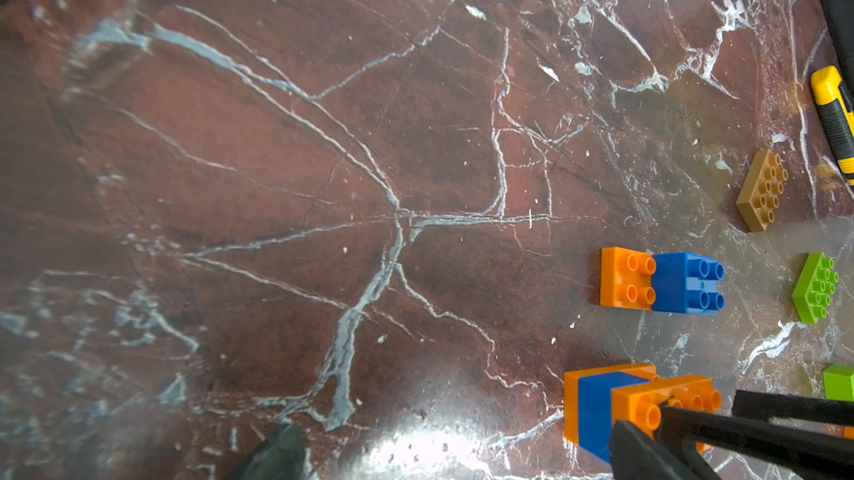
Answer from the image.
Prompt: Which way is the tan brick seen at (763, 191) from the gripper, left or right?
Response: right

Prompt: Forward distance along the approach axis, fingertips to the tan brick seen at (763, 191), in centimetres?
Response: 19.2 cm

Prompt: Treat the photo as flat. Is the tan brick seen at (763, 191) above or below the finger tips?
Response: above

